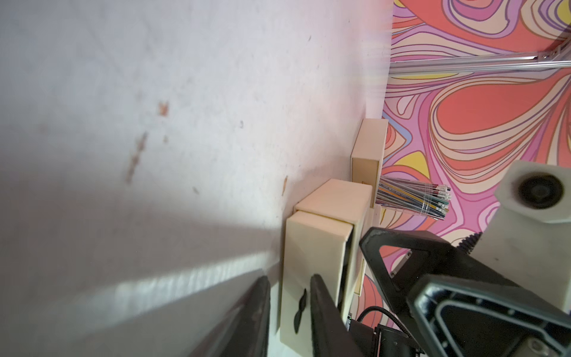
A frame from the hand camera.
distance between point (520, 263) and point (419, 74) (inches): 31
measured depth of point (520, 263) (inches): 5
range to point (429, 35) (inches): 24
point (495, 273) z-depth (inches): 5
